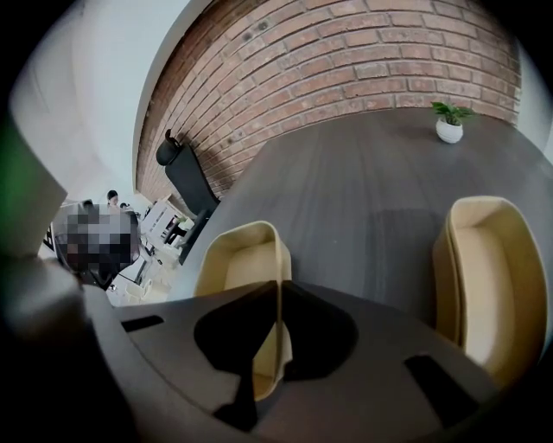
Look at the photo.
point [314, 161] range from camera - 0.28 meters.
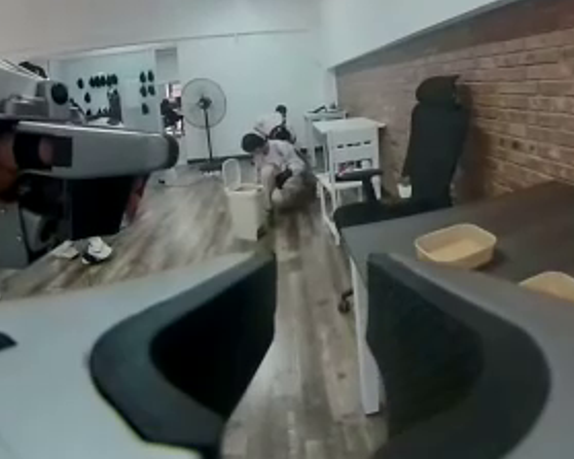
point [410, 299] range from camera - 0.09 meters.
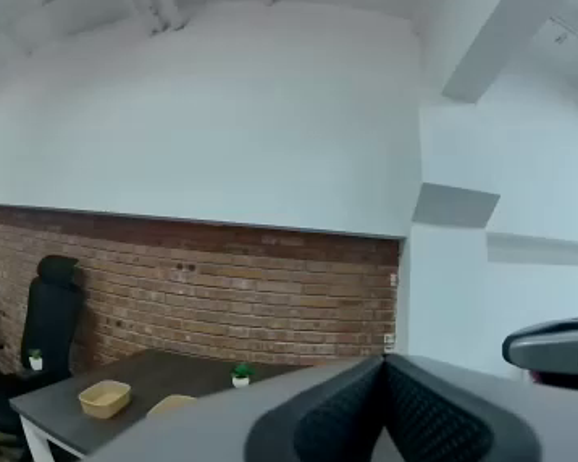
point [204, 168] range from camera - 1.26 meters.
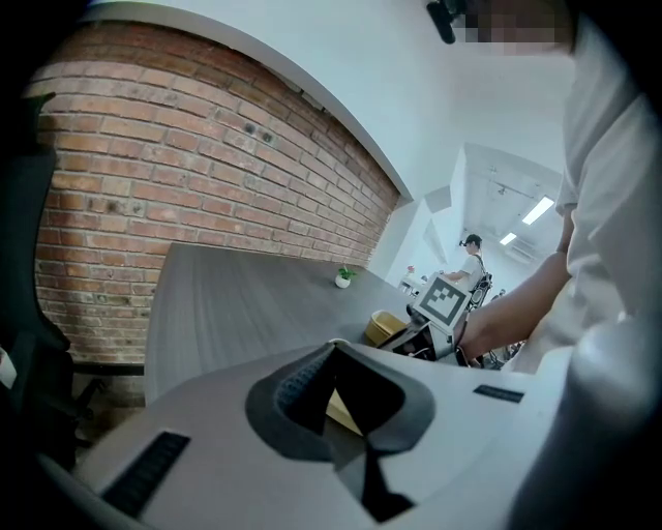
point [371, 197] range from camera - 0.97 meters.
